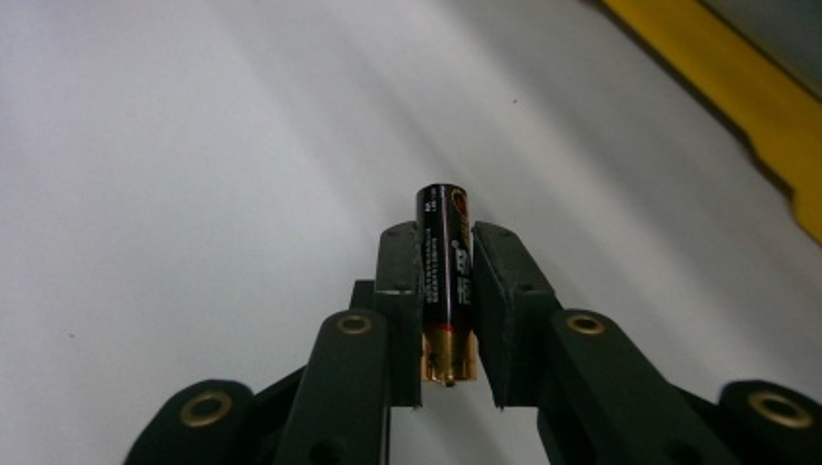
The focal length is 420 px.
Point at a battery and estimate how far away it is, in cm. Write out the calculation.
Pixel: (442, 235)
Endpoints: (442, 184), (448, 386)
Size in the image = sqrt((448 - 442)^2 + (386 - 184)^2) = 202 px
Physical size: about 4.7 cm
Depth = focal length * physical size / size in the image = 420 * 4.7 / 202 = 9.8 cm
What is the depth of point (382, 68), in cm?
15.4
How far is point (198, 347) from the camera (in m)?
0.111
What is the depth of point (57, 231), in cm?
12.0
